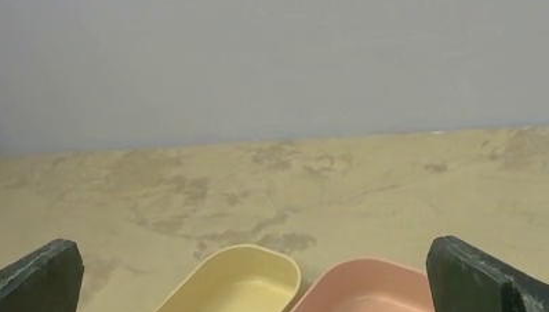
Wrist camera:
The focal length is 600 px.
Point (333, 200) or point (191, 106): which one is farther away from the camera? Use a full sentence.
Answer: Of point (333, 200) and point (191, 106), the more remote from the camera is point (191, 106).
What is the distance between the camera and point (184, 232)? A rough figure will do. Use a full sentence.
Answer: From the viewpoint of this photo, point (184, 232) is 64 cm away.
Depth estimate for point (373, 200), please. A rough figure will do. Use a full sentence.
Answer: Point (373, 200) is at a depth of 60 cm.
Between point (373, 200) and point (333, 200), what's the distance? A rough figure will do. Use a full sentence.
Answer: Taking depth into account, point (373, 200) and point (333, 200) are 4 cm apart.
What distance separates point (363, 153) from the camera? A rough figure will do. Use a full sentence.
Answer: Seen from the camera, point (363, 153) lies at a depth of 67 cm.
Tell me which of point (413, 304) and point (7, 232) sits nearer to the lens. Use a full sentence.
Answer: When point (413, 304) and point (7, 232) are compared by distance to the camera, the closer is point (413, 304).
